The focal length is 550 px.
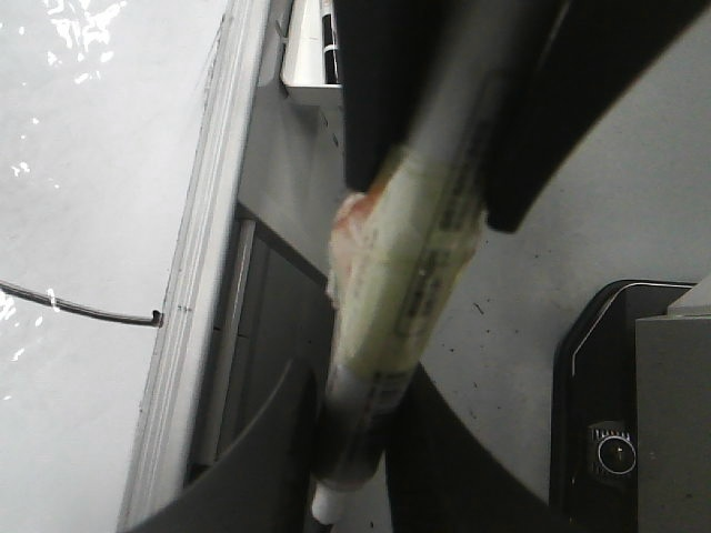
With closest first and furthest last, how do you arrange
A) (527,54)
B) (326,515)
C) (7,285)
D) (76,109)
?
1. (527,54)
2. (326,515)
3. (7,285)
4. (76,109)

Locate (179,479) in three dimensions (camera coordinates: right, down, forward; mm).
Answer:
(-66, 88, 207)

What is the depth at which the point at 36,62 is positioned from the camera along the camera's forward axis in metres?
0.199

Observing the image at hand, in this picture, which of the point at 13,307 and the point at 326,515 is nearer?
the point at 326,515

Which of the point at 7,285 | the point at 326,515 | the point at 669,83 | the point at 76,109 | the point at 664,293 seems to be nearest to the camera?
the point at 326,515

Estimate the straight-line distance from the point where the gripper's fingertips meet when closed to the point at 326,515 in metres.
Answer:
0.026

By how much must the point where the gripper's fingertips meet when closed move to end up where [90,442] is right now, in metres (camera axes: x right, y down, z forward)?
(-0.093, 0.036, 0.077)

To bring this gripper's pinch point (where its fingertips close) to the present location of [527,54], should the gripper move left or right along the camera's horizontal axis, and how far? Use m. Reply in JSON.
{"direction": "right", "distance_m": 0.020}

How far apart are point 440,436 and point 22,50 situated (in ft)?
0.655

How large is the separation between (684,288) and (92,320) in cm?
86.1

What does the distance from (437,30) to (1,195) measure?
0.583 ft

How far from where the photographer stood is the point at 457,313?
1.031m

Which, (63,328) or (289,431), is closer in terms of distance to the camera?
(289,431)

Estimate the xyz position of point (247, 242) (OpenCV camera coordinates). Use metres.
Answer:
(-0.070, -0.001, 0.352)

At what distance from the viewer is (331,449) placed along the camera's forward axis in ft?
0.343

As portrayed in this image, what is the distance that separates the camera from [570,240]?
102.9cm

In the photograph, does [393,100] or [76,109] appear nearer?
[393,100]

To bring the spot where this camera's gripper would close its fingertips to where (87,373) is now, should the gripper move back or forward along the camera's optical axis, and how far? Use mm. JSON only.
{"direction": "forward", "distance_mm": 80}

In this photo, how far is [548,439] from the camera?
0.932 m

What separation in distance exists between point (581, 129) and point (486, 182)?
1.5 centimetres

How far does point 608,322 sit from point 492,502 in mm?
864

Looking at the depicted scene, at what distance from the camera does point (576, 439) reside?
81.4 centimetres

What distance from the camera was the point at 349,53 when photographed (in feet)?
0.216

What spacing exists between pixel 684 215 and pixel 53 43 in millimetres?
1064

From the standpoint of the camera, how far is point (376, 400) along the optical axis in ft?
0.315

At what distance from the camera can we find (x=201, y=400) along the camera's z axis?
0.729 ft

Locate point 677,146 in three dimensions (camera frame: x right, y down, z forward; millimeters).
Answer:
(605, -185, 1044)
